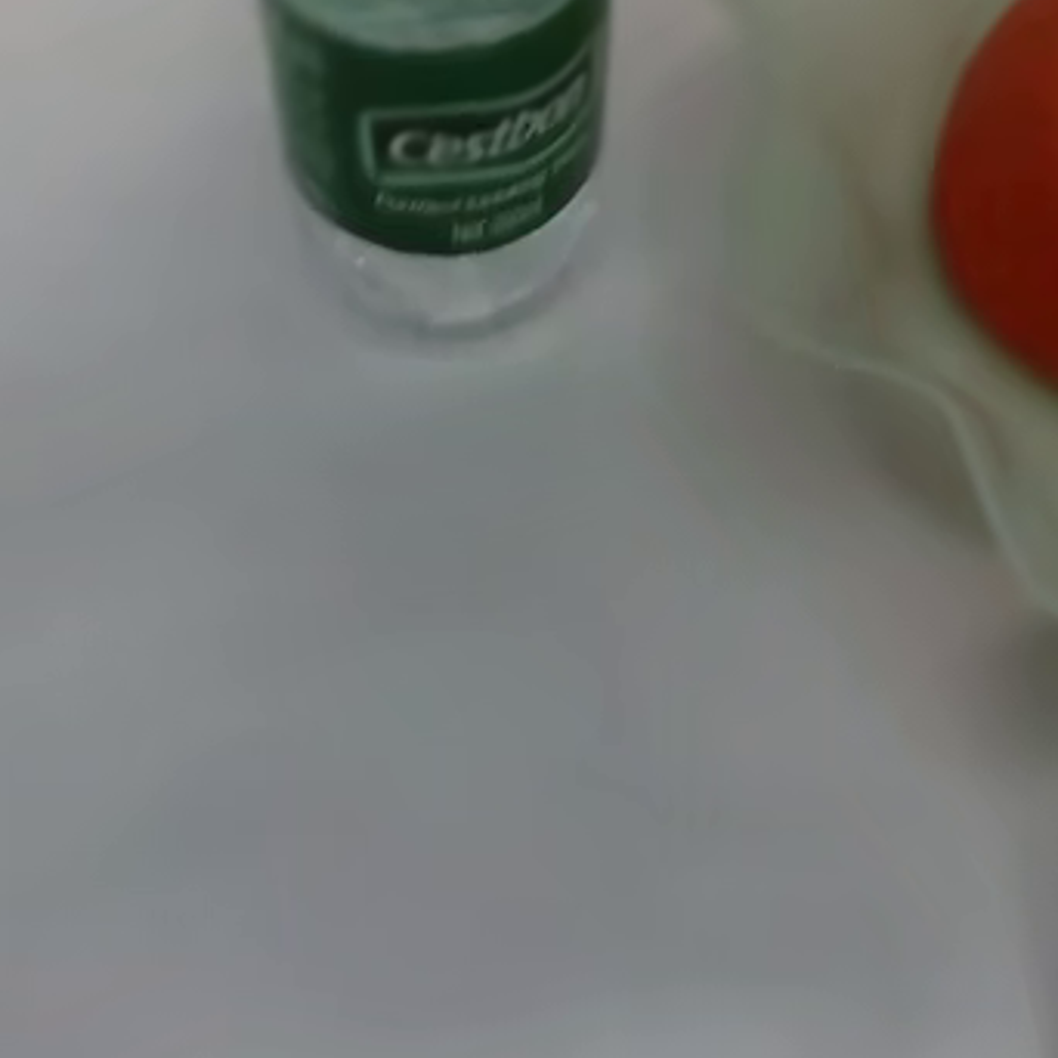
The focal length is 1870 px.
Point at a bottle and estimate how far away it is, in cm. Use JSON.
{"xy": [437, 97], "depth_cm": 29.8}
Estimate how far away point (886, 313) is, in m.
0.359
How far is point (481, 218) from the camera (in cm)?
32.5
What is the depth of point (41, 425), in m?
0.360
